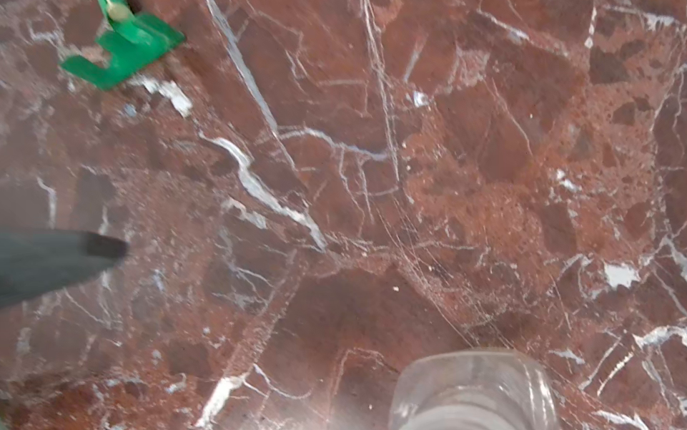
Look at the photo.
Measured from the camera, the surface at (264,421) is 32.5 centimeters away.
Of the two, the surface at (136,304) and the surface at (407,237), the farther is the surface at (136,304).
Depth-wise, of the surface at (508,333) and the surface at (109,325), the nearer is the surface at (508,333).
The distance from the camera to the surface at (136,360) comes out to 36.6 centimeters.
The straight-line distance between the surface at (407,237) and the surface at (414,141) is 6.3 centimeters.
The surface at (414,141) sits 33.3 centimeters from the camera.
The estimated distance from the surface at (136,304) to the surface at (136,360) is 3.6 centimeters.
